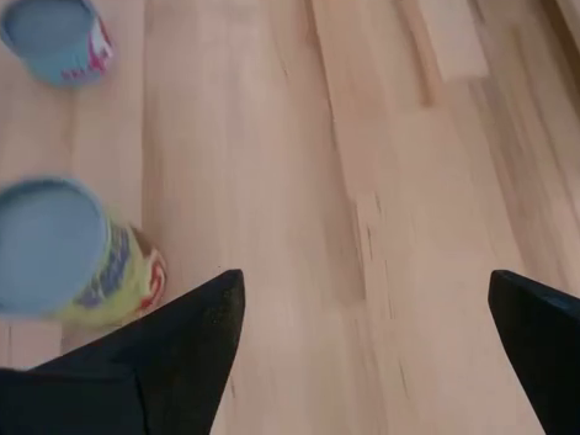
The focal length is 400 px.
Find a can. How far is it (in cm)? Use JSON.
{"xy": [52, 261], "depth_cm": 17.4}
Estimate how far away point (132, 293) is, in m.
0.210
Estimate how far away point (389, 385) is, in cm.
23.9
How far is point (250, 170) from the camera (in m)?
0.281
